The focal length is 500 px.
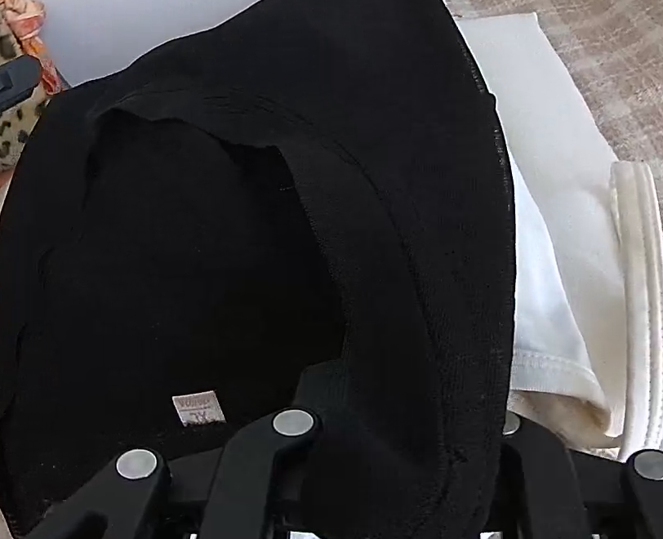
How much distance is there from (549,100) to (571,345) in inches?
4.22

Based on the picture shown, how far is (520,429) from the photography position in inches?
3.13

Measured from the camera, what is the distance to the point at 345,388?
0.097m

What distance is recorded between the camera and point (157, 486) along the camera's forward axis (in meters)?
0.070

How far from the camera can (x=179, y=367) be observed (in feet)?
0.512

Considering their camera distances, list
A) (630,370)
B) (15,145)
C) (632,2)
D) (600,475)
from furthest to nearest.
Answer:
(15,145) → (632,2) → (630,370) → (600,475)

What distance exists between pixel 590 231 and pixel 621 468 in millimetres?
95

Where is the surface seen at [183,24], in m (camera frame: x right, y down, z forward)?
(-0.168, -0.259, 0.482)

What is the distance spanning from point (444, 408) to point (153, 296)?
112mm

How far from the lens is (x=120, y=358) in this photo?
161 mm

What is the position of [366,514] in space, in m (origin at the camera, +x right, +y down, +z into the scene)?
(0.005, 0.040, 0.074)

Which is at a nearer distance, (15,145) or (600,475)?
(600,475)

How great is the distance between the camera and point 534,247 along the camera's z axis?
143 mm

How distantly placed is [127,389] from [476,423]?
0.122 m

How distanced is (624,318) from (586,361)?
0.055 feet

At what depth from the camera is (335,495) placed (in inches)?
2.97

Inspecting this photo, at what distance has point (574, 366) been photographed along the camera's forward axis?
4.81 inches

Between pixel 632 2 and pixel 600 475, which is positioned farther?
pixel 632 2

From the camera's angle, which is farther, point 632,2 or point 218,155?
point 632,2

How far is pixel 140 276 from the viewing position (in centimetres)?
16.6

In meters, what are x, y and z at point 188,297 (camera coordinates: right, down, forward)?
(-0.046, 0.010, 0.158)

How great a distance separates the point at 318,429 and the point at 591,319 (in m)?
0.090

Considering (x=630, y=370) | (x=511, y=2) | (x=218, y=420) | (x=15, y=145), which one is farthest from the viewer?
(x=15, y=145)
